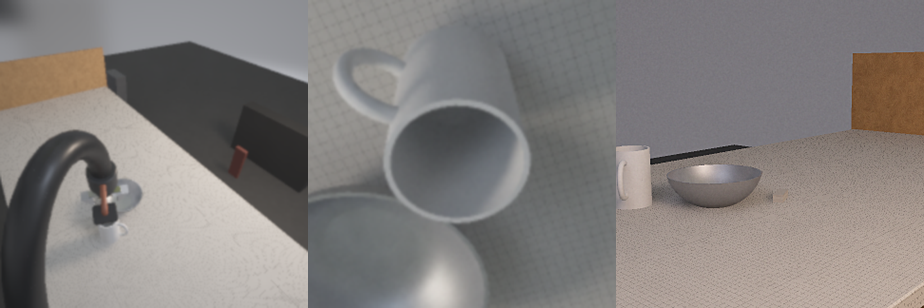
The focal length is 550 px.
### Find the distance between the bowl at 363,282 and the camera.
about 44.1 centimetres

### Say the depth of the mug at 446,142.
about 34.8 centimetres

### Is point 367,98 nearer the camera than point 509,23, or is it the reverse?
point 367,98

### In the actual world, the mug at 446,142 is how far from the bowl at 363,282?
about 15.8 centimetres

### Between point 494,219 and point 509,23, how far is it?
about 15.3 centimetres

### Distance of point 494,219 from the lens?
about 41.7 centimetres

